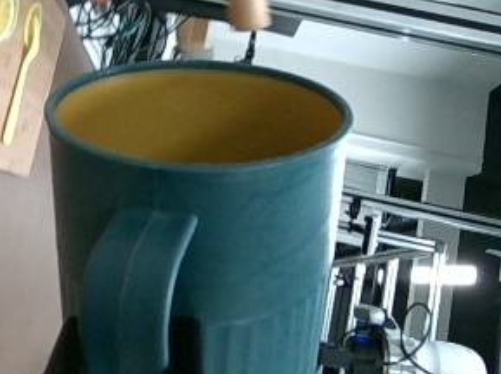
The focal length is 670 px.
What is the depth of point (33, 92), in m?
0.885
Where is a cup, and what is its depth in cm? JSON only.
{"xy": [198, 170], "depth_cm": 13.2}
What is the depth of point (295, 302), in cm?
14.9
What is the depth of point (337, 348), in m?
1.174
